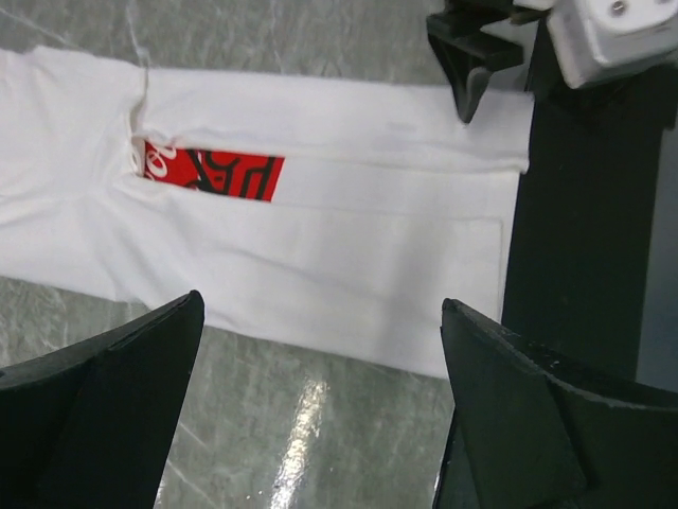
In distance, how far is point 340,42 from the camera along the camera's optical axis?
17.49 inches

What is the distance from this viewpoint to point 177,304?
0.133m

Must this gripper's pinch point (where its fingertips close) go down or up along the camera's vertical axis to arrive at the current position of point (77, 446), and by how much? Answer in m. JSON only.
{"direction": "down", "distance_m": 0.019}

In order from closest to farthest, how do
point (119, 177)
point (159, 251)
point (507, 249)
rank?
point (507, 249), point (159, 251), point (119, 177)

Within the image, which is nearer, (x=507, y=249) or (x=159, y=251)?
(x=507, y=249)

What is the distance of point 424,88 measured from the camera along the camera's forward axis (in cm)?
41.1

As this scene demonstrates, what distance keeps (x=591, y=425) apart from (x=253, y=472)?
12.97 inches

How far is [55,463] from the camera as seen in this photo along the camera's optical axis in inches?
2.89

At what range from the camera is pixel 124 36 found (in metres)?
0.500

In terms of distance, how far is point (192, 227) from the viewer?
0.405 meters

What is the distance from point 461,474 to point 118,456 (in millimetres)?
284

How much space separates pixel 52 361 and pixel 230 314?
0.955 ft

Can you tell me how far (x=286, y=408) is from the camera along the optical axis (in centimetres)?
34.5

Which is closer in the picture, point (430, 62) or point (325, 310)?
point (325, 310)

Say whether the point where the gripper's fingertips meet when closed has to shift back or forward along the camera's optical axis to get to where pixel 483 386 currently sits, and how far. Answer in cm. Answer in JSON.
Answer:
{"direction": "back", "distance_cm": 4.3}

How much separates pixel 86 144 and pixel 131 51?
129 mm

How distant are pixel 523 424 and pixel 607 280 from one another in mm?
306

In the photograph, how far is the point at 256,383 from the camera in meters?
0.355

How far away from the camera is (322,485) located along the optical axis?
32.4cm

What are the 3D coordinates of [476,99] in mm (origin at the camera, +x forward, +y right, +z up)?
(301, 101, 115)

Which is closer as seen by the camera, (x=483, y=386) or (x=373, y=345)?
(x=483, y=386)

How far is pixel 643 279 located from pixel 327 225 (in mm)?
264

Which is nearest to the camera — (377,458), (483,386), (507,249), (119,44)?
(483,386)

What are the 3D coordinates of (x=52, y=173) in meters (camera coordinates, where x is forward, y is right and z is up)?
(0.456, -0.317, 0.093)

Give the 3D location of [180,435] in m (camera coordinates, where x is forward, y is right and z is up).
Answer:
(0.352, -0.134, -0.152)

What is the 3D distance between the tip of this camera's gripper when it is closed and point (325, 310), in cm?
21.5

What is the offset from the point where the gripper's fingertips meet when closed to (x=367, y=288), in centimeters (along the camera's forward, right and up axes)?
(21.3, 3.2, -1.0)
